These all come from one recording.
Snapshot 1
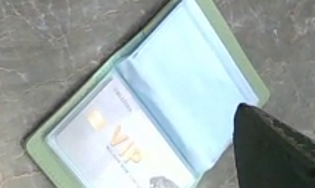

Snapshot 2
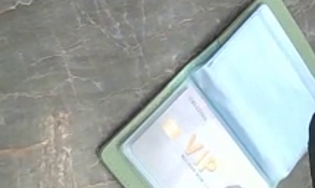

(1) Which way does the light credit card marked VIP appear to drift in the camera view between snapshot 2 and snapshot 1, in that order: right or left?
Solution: left
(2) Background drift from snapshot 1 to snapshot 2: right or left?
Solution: right
